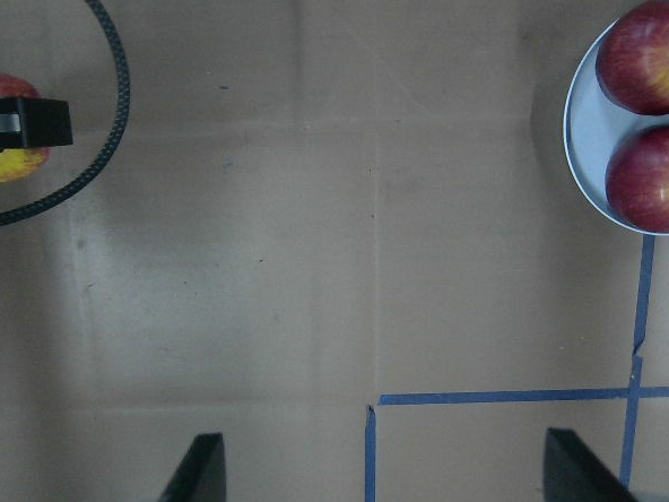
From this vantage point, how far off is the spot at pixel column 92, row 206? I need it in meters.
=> 0.43 m, roughly.
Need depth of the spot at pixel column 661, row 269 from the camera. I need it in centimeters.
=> Around 44 cm.
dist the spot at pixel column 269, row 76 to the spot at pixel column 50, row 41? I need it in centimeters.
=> Around 17 cm, point to point.
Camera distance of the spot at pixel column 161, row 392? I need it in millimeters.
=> The depth is 460 mm.
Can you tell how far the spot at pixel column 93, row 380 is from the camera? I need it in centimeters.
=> 46 cm.
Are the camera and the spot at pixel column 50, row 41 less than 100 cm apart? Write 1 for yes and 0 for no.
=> 1
